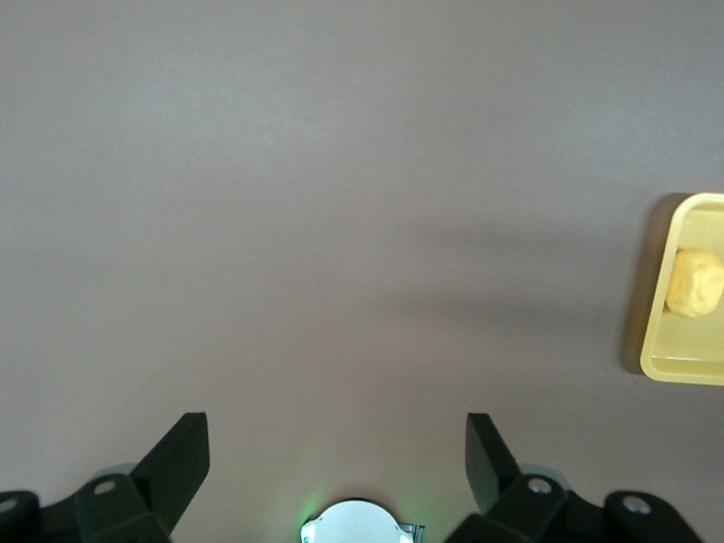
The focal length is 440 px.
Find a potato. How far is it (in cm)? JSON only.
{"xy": [695, 282], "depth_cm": 58.1}
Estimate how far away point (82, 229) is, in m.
0.643
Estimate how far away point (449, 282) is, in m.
0.625
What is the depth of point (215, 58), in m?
0.572
